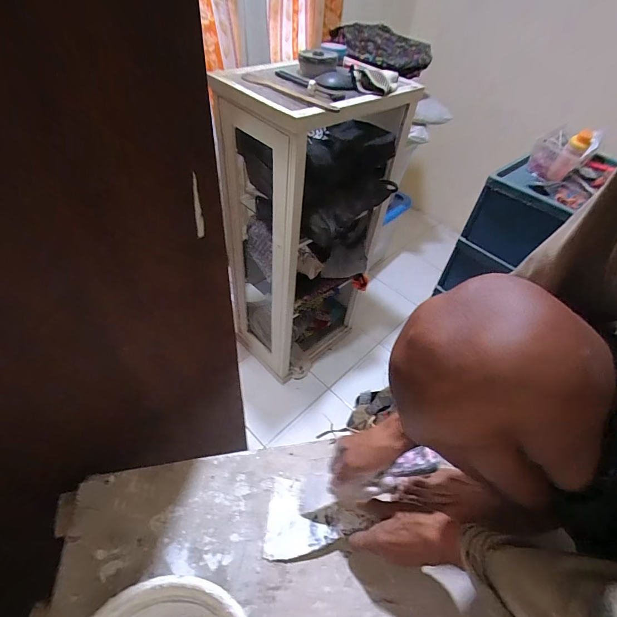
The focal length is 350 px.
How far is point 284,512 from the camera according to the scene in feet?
1.538

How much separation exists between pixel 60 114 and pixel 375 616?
67.4 cm

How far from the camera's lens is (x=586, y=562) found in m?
0.285

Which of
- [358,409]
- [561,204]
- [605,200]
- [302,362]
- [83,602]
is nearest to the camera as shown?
[605,200]

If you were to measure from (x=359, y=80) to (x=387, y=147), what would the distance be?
192 millimetres

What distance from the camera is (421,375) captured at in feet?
0.679

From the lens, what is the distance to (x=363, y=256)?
1.370 metres

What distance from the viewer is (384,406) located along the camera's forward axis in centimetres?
143.1

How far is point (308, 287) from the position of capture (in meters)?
1.275

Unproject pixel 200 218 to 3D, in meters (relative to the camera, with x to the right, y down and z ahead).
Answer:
(-0.121, -0.101, 0.391)

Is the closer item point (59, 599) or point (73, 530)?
point (59, 599)

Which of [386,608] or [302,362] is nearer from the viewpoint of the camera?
[386,608]

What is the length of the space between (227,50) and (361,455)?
161.7cm

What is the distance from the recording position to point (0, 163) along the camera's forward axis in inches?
16.28

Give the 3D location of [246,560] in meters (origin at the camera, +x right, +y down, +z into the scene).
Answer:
(-0.077, 0.313, 0.433)

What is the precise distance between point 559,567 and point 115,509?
0.497 m

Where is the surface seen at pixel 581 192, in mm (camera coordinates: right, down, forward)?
(674, -285, 858)

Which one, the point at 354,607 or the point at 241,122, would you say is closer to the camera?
the point at 354,607

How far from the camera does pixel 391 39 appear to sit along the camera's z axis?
1.323 meters

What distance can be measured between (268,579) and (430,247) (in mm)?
2279

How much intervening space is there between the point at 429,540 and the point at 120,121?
56.8 cm

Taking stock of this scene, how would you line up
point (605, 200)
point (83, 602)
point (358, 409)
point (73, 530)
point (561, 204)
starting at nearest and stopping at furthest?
point (605, 200), point (83, 602), point (73, 530), point (561, 204), point (358, 409)

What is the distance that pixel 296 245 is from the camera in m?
1.091
